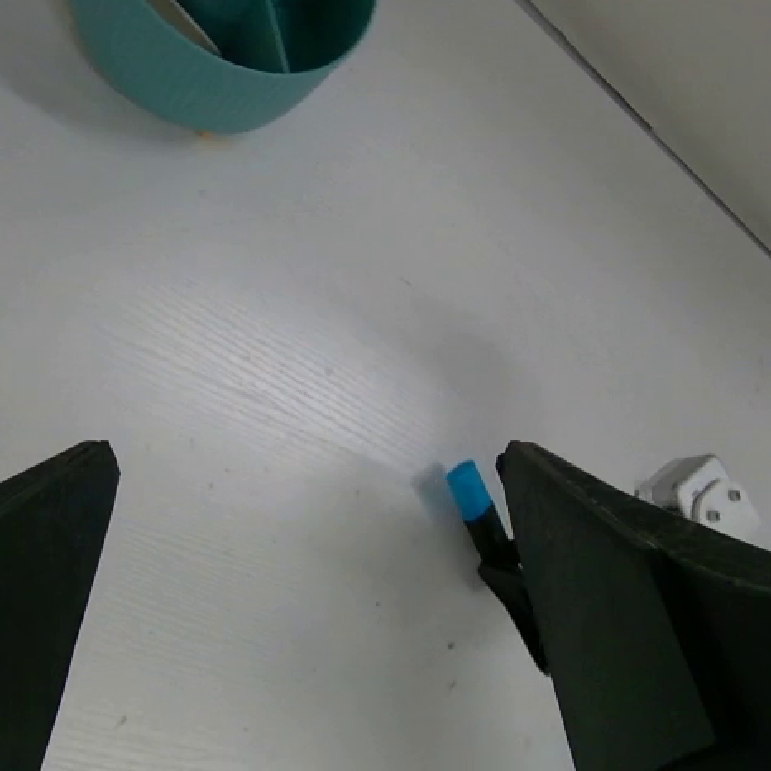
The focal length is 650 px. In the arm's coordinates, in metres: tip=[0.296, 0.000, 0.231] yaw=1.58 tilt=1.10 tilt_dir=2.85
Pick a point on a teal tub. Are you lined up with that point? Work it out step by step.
Teal tub: pixel (232, 93)
Going straight down, the gripper lands at: (107, 462)
Gap right in the picture ≈ 0.037 m
Gap up in the picture ≈ 0.180 m
Picture right, in the arm's axes = (cos(yaw), sin(yaw)) = (cos(1.58), sin(1.58)) = (-0.009, 1.000)
Picture up, in the arm's axes = (-sin(yaw), cos(yaw)) = (-1.000, -0.009)
Move = gap right · picture right + gap up · picture up = 0.037 · (-0.009, 1.000) + 0.180 · (-1.000, -0.009) = (-0.180, 0.035) m
Goal = tip + move = (0.296, 0.000) + (-0.180, 0.035) = (0.116, 0.035) m
Distance to move = √((-0.180)² + 0.035²) = 0.183 m
Lined up (within 0.02 m)? 0.183 ≥ 0.02, so no
